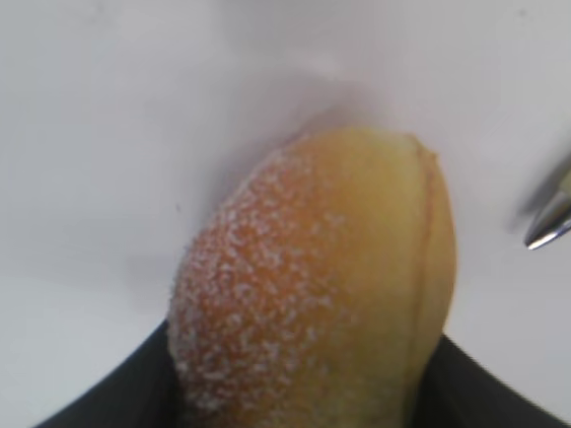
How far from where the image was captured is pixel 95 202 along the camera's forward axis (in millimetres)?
130

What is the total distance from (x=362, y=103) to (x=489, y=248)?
0.054 m

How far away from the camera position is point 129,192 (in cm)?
12.8

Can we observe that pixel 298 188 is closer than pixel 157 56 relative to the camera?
Yes

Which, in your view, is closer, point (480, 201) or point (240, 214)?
point (240, 214)

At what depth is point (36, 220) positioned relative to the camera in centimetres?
13.3

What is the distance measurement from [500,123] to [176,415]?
9.3cm

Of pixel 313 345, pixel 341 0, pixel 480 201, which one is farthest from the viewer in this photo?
pixel 480 201

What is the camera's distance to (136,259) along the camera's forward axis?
0.138 m

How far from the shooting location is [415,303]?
83mm

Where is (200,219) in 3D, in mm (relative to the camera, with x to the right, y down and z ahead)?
(-22, 1, 131)

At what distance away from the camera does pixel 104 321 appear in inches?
5.88

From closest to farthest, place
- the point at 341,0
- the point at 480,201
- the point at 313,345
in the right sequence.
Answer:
the point at 313,345 → the point at 341,0 → the point at 480,201

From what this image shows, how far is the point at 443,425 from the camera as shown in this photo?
0.076 meters

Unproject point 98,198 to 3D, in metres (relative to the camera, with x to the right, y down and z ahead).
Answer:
(-0.048, -0.004, 0.129)

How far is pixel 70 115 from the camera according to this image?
11.8 cm

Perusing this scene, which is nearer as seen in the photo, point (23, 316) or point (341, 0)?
point (341, 0)

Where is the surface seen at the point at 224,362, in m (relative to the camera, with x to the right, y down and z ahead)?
(-0.009, 0.023, 0.077)

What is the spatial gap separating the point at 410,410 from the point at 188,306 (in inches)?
1.65

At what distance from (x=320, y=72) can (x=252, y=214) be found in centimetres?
4.6

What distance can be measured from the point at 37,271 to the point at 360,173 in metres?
0.103

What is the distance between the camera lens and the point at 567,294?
0.462 ft
